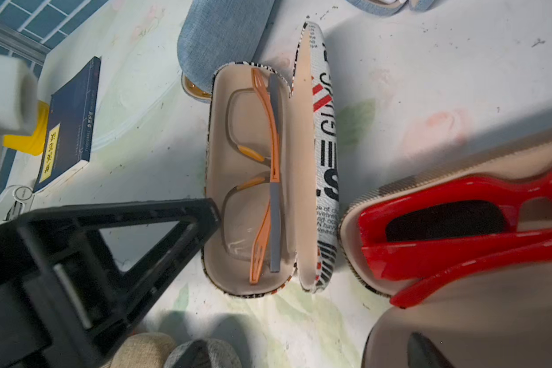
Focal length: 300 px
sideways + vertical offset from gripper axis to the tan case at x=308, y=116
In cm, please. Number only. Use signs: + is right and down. [0.0, -4.2]
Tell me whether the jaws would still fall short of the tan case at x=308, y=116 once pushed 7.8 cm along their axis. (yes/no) Yes.
